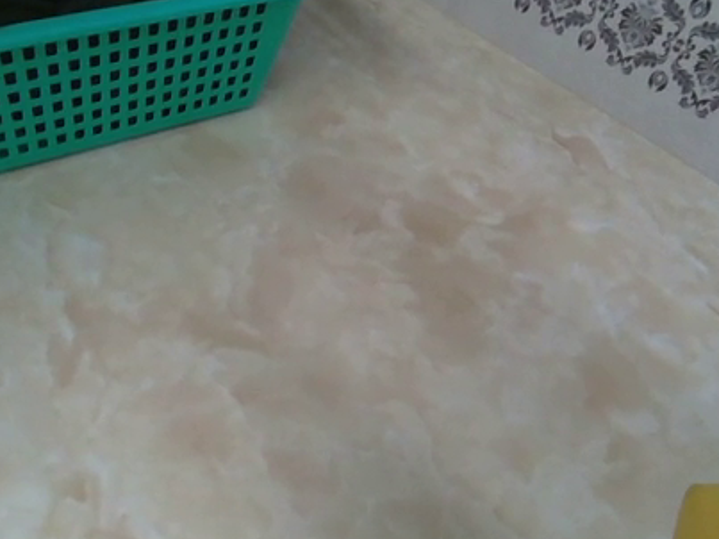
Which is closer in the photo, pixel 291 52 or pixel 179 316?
pixel 179 316

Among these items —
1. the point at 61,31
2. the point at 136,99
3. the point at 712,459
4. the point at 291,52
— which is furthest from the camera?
the point at 291,52

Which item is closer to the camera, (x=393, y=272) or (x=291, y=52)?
(x=393, y=272)

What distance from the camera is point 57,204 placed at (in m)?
0.39

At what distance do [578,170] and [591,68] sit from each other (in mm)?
95

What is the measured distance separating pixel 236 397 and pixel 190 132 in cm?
19.4

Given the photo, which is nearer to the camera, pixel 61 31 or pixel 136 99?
pixel 61 31

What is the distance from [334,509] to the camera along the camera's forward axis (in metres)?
0.30

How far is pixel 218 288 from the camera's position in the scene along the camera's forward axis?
0.36 meters

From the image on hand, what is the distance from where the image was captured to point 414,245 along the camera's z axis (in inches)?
16.12

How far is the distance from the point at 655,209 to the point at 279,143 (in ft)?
0.82

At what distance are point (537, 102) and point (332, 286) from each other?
9.79 inches

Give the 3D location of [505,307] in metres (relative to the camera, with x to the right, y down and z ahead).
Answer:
(0.080, 0.021, 0.389)

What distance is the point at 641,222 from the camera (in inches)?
17.93

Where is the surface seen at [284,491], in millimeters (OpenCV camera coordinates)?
(-32, 95, 300)

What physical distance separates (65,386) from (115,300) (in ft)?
0.17

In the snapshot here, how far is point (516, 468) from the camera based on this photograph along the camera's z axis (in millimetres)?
326

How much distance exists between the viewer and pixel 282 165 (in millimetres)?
436

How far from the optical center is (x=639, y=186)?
479mm

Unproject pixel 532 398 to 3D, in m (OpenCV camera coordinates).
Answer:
(0.085, 0.064, 0.353)

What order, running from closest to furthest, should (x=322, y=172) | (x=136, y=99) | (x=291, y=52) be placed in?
1. (x=136, y=99)
2. (x=322, y=172)
3. (x=291, y=52)

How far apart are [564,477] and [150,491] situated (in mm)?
185

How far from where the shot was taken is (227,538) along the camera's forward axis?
0.28 metres
